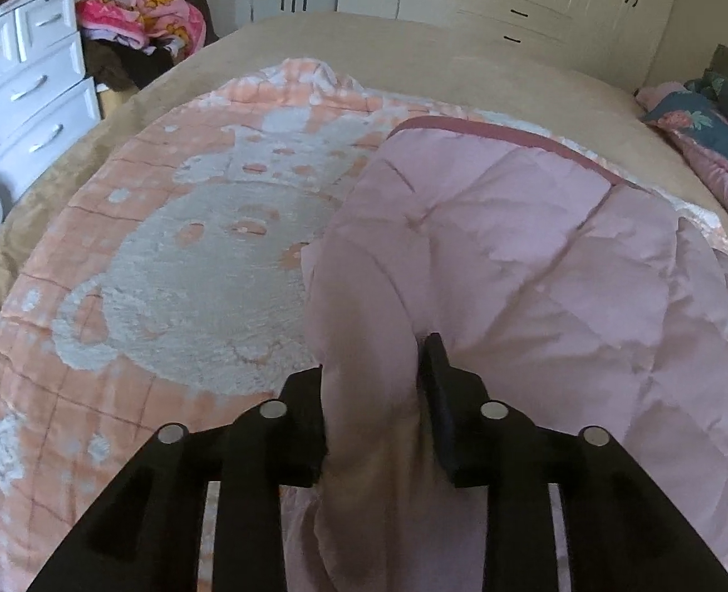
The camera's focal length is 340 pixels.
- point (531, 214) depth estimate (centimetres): 18.3
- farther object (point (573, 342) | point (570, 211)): point (570, 211)
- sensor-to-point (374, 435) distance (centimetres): 9.5
